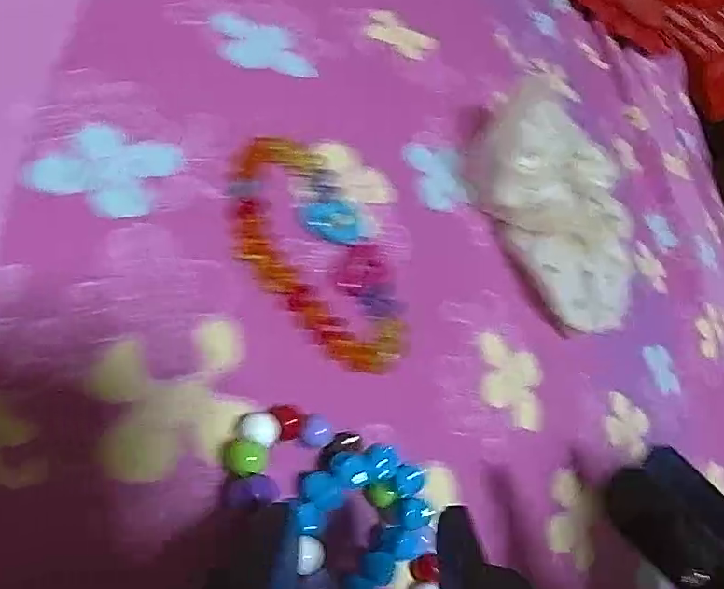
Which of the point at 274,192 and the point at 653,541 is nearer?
the point at 653,541

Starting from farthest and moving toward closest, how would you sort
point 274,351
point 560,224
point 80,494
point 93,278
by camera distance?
1. point 560,224
2. point 274,351
3. point 93,278
4. point 80,494

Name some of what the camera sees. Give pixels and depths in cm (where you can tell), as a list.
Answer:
- orange beaded bracelet (312,249)
- white dotted scrunchie (559,217): 24.8 cm
- blue beaded bracelet (363,534)

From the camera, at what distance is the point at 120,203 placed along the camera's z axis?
152mm

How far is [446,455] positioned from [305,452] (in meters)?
0.05

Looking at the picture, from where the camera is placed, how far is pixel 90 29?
170mm

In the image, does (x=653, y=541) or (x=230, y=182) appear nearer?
(x=653, y=541)

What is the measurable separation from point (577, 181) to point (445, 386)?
5.73 inches

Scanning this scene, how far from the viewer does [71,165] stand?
147 mm

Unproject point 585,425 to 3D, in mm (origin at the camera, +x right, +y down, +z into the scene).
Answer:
(101, 56, 240)

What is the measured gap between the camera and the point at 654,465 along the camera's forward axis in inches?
7.27

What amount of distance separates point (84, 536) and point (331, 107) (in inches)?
7.01

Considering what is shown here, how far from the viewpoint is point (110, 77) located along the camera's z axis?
167mm

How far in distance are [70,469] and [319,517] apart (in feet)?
0.22

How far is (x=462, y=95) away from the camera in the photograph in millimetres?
293

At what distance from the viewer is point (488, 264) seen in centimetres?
24.1

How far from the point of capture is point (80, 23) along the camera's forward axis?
16.8 centimetres

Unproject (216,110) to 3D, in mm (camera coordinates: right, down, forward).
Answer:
(-49, -65, 188)
